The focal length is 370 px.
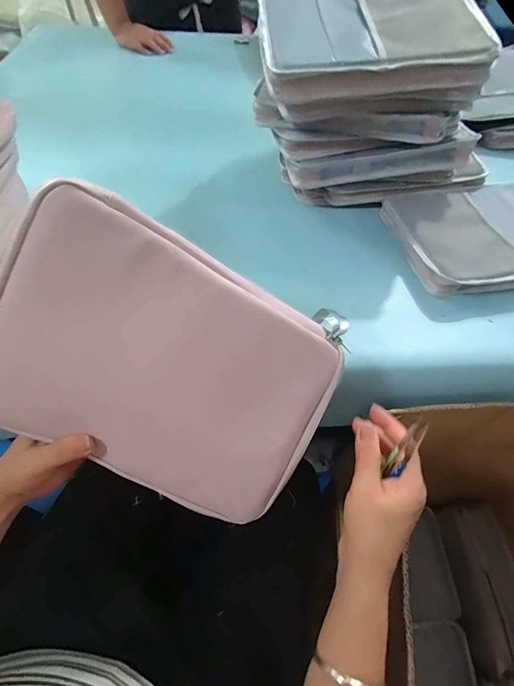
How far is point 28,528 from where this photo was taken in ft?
1.702

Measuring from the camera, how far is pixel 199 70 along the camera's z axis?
1017mm

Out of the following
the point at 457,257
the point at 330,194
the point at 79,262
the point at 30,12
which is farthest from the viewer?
the point at 30,12

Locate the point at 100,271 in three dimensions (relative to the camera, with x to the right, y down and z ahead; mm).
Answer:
(-118, -54, 286)

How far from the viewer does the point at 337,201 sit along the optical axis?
24.42 inches

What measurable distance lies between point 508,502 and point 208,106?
1210 millimetres

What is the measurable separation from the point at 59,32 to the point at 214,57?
0.390m

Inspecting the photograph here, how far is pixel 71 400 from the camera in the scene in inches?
12.92

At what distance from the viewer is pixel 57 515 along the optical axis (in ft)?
1.736

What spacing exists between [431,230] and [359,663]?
0.527 metres

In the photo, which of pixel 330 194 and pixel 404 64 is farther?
pixel 330 194

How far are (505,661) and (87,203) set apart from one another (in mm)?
972

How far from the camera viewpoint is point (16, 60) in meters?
0.924

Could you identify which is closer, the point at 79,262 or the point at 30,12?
the point at 79,262

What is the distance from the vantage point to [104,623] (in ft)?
1.416

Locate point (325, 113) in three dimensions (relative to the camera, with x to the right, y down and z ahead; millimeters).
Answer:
(97, -321, 519)

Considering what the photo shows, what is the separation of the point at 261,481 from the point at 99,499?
316 millimetres

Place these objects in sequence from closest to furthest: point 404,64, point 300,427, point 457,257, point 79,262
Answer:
point 79,262 < point 300,427 < point 404,64 < point 457,257

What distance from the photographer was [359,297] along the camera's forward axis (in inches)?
24.43

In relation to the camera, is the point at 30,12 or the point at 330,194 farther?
the point at 30,12

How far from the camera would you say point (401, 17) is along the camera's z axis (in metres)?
0.480

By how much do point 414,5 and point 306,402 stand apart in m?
0.545

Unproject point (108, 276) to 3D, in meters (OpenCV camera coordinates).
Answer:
(-0.113, -0.051, 0.290)
